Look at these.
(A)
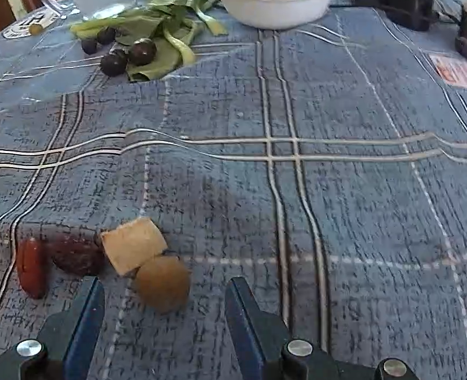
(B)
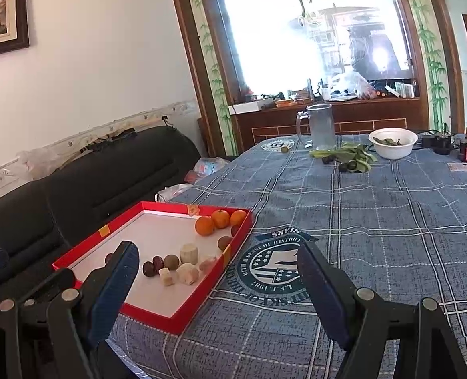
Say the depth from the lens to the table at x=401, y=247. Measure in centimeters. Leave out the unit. 28.3
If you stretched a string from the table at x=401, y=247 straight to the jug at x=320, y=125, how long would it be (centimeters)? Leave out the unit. 48.6
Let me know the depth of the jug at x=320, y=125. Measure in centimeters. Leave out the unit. 68.6
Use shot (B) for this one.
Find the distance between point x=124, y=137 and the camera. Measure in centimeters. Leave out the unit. 132.0
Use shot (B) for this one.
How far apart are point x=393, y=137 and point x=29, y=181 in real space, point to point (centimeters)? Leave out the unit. 145.9
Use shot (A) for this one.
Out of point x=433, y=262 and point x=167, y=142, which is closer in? point x=433, y=262
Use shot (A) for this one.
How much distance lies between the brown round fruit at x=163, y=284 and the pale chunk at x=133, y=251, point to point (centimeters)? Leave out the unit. 2.0
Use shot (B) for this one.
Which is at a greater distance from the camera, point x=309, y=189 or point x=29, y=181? point x=29, y=181
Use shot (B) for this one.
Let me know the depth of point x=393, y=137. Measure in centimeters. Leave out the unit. 60.2
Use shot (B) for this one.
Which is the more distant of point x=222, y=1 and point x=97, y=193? point x=222, y=1
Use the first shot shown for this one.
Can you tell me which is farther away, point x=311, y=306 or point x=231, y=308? point x=311, y=306
